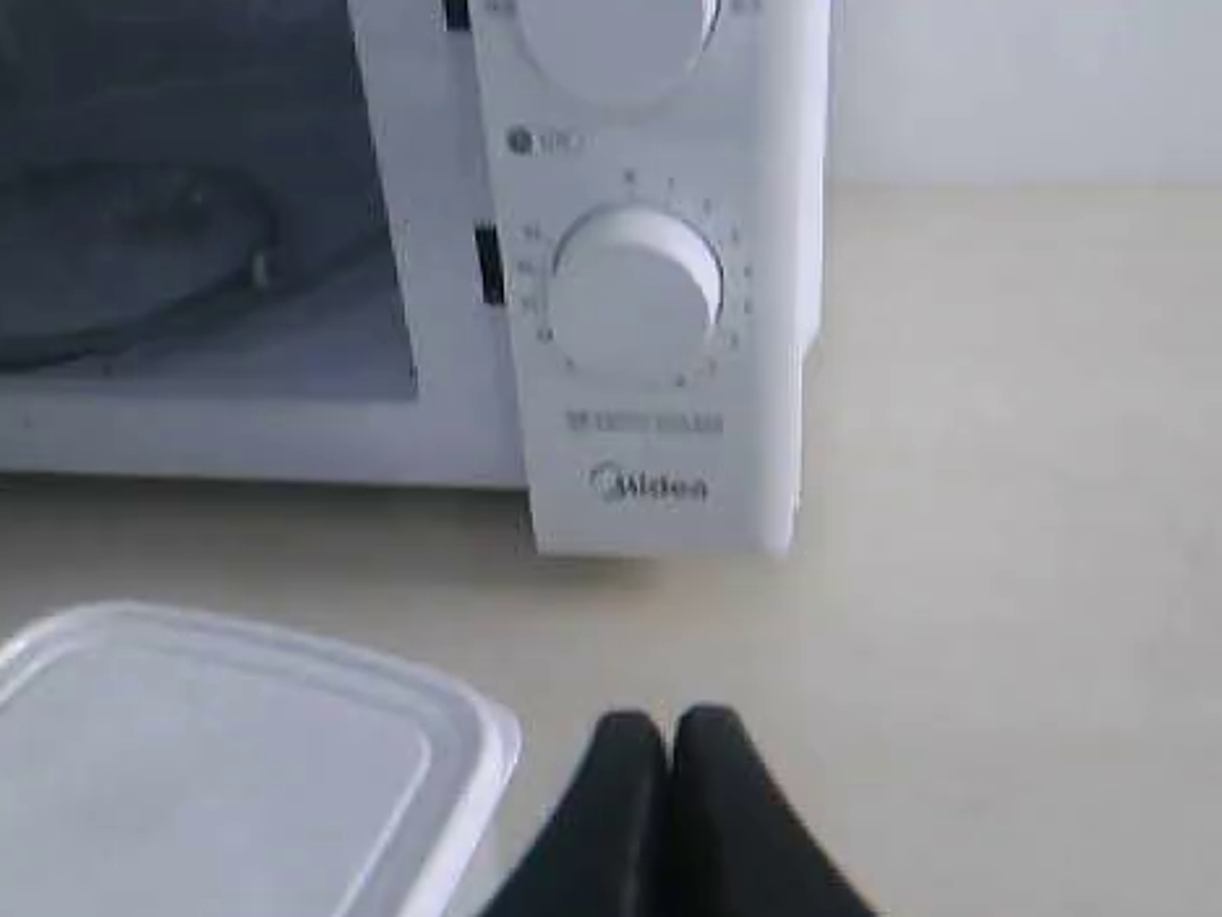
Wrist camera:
Width across one of the dials, please.
4 centimetres
From this vantage point, how far off is the dials?
33 centimetres
